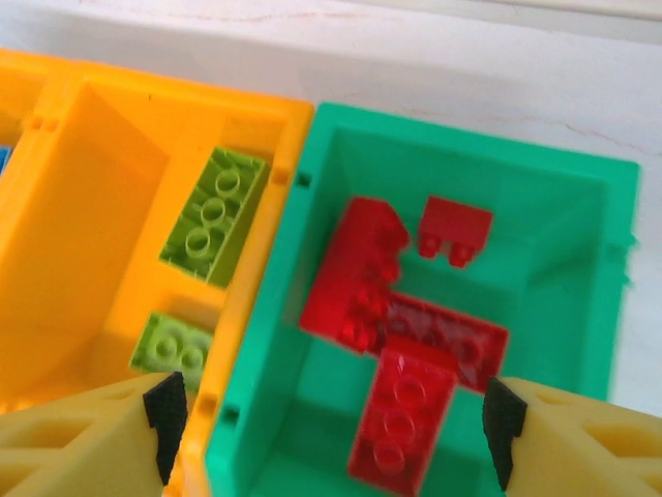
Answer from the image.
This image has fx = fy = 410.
### the move, not forward, that aims the claw at the adjoining orange-yellow bin seen at column 114, row 142? A rough figure will do. Don't use digits.
Eleven centimetres left, three centimetres up.

### How far are the pincers' tips from the translucent lime brick seen at column 208, row 237? A rough figure will do. Don't use digits.
Twelve centimetres.

### By how much should the gripper move forward to bring its tips level with the adjoining orange-yellow bin seen at column 114, row 142? A rough figure will do. Don't use digits.
Fourteen centimetres.

